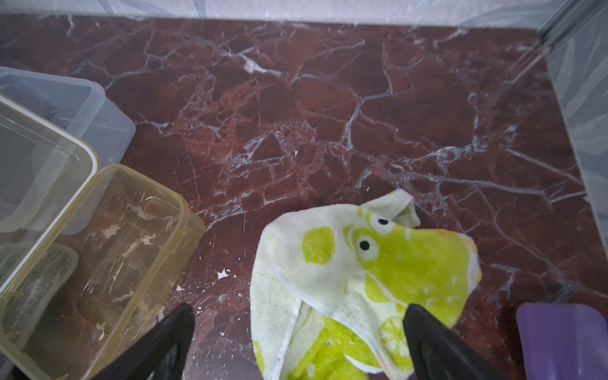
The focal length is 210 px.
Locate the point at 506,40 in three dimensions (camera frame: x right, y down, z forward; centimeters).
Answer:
(32.5, -21.7, 32.9)

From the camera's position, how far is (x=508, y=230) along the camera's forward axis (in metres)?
0.24

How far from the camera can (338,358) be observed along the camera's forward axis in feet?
0.65

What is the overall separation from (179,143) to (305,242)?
23.6 cm

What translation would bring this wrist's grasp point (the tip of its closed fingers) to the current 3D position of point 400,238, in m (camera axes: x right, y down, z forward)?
(0.086, -0.014, 0.083)

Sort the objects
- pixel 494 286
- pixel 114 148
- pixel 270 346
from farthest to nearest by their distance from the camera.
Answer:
pixel 114 148 → pixel 494 286 → pixel 270 346

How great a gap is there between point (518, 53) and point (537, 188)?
206 millimetres

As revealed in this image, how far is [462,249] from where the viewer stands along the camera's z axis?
17.5cm

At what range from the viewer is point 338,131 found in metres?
0.29

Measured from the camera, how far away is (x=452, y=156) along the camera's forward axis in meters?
0.27

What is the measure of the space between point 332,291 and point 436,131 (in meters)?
0.24

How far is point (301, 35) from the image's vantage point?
0.36 metres

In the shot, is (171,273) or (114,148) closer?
(171,273)

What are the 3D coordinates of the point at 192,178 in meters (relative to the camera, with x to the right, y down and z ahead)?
(-0.139, -0.016, 0.286)

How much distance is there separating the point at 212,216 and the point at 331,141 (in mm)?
180

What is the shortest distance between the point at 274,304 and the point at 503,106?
0.38 m

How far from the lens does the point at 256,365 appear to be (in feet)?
0.70

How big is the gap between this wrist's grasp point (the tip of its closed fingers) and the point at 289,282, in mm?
93

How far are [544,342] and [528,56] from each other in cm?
35.9

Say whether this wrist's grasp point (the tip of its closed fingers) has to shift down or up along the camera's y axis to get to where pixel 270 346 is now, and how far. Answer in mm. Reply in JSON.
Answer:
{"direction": "down", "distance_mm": 77}

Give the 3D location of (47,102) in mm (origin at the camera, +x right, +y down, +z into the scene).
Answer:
(-358, -119, 307)

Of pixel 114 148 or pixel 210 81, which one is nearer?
pixel 114 148

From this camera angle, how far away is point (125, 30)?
394mm

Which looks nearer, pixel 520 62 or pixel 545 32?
pixel 520 62

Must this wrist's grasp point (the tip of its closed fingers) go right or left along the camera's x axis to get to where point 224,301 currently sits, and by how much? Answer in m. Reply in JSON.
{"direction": "left", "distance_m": 0.080}

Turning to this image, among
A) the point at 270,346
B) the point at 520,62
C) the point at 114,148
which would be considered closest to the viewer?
the point at 270,346

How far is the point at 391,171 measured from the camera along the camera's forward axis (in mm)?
271
